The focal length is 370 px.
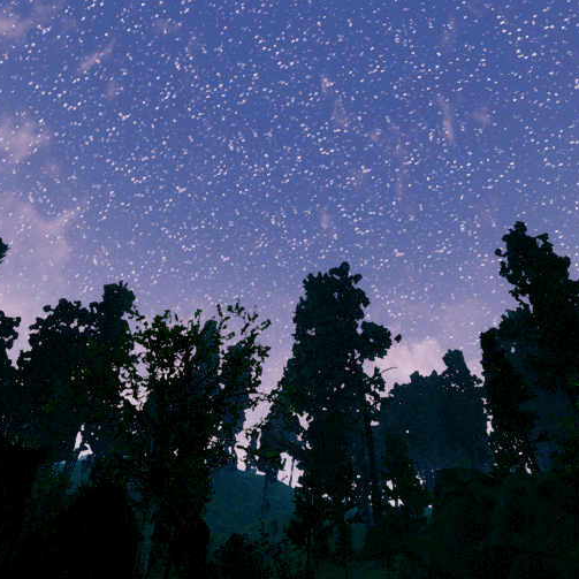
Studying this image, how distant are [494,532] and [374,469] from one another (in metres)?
48.6

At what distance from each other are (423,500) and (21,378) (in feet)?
237

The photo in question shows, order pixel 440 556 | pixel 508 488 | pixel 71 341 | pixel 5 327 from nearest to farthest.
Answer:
pixel 440 556 < pixel 508 488 < pixel 5 327 < pixel 71 341

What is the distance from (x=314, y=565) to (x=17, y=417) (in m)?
63.9

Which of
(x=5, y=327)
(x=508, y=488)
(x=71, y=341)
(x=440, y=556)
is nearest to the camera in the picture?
(x=440, y=556)

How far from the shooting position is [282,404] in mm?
24034

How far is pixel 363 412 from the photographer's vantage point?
257ft

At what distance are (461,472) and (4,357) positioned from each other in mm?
77094

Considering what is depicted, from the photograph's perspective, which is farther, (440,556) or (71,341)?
(71,341)

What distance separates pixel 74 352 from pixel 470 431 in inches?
3289

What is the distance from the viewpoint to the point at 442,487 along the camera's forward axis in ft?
145

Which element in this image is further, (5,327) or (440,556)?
(5,327)

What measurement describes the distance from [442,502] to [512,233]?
48828 mm

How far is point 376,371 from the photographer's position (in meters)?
74.5

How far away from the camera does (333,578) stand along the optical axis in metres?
58.7

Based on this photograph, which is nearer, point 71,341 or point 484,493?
point 484,493

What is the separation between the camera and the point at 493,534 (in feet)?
91.6

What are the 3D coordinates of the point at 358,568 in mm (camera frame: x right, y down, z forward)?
(10248, 43192, 61215)

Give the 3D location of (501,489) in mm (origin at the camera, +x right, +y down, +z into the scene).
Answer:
(19868, 19001, 38178)

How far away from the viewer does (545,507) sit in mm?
33608

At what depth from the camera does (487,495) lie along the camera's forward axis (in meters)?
38.0

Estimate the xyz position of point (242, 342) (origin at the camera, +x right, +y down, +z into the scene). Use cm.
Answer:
(-306, 328, 2290)

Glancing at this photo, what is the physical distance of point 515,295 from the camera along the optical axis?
63.0m
